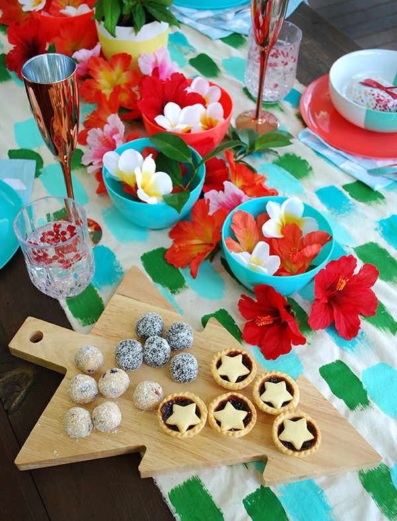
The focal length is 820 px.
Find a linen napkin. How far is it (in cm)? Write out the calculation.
Pixel: (348, 161)
Edge pixels: (298, 135), (390, 182)
Size in the image = √((390 − 298)² + (182 − 135)²) = 103 px
True size ≈ 13.8 cm
Distance = focal length × true size ÷ size in the image = 820 × 13.8 ÷ 103 = 109.9 cm
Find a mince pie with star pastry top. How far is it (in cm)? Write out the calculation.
Pixel: (296, 434)
Edge pixels: (274, 420), (317, 447)
Size in the image = √((317 − 274)² + (447 − 420)²) = 51 px
True size ≈ 5.0 cm
Distance = focal length × true size ÷ size in the image = 820 × 5.0 ÷ 51 = 80.4 cm
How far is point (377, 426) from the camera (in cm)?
83.1
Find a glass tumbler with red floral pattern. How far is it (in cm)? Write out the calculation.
Pixel: (56, 245)
Edge pixels: (42, 198), (69, 295)
Size in the image = √((69 − 42)² + (295 − 198)²) = 101 px
True size ≈ 11.3 cm
Distance = focal length × true size ÷ size in the image = 820 × 11.3 ÷ 101 = 91.7 cm
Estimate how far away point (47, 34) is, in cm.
115.3
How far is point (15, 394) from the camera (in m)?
0.855
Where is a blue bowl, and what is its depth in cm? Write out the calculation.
Pixel: (276, 280)
Edge pixels: (221, 235), (326, 263)
Size in the image = √((326 − 221)² + (263 − 235)²) = 109 px
True size ≈ 12.0 cm
Distance = focal length × true size ÷ size in the image = 820 × 12.0 ÷ 109 = 90.3 cm
